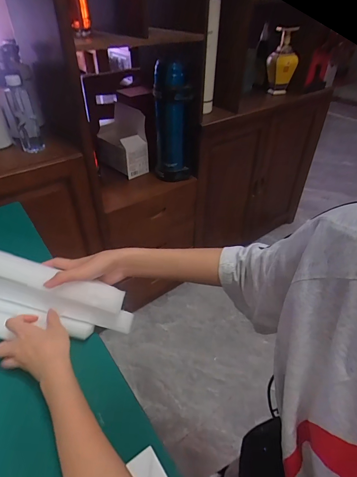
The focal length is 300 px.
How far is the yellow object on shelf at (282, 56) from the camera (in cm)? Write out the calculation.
Endpoints: (283, 27), (281, 94)
Real size: about 27.7 cm
Apparent size = sqrt((283 - 281)^2 + (94 - 27)^2) = 67 px
Distance from the camera = focal length * real size / apparent size = 300 * 27.7 / 67 = 124.0 cm
